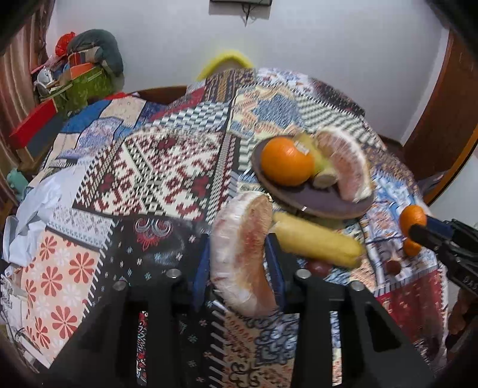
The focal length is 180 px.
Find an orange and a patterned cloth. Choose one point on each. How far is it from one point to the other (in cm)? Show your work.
Orange: at (287, 164), depth ≈ 19.8 cm
Patterned cloth: at (156, 182), depth ≈ 20.7 cm
Offset in the image plane ≈ 15.5 cm
Depth offset = 20.7 − 19.8 = 0.9 cm
Total distance = √(offset in the image plane² + depth offset²) = √(15.5² + 0.9²) = 15.5 cm
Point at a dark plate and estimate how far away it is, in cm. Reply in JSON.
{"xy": [326, 202], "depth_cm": 21.8}
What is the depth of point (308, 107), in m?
0.43
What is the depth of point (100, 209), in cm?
19.0
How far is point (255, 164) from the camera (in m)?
0.24
